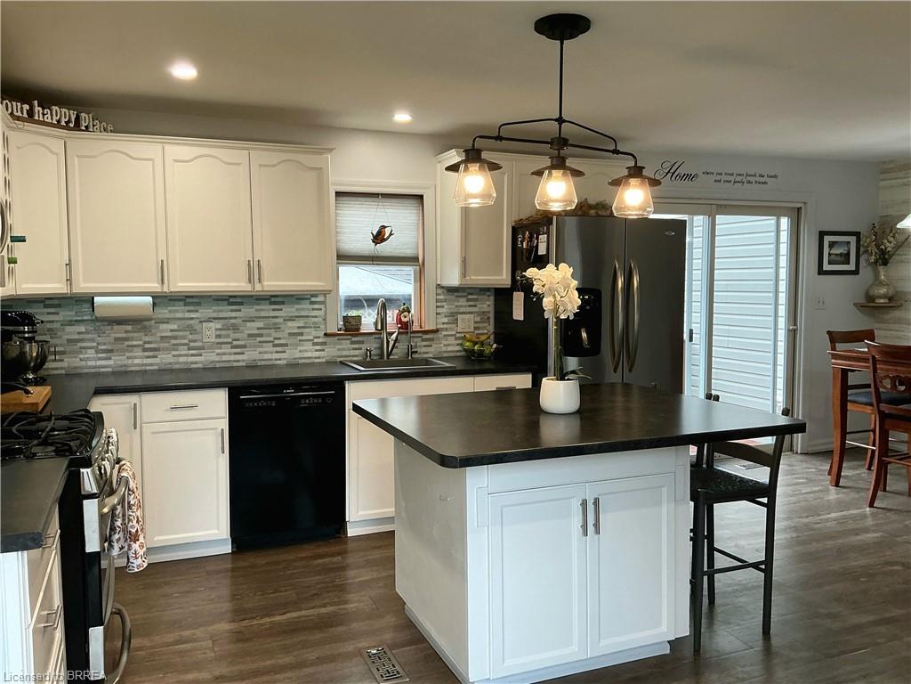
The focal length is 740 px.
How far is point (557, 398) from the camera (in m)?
2.773
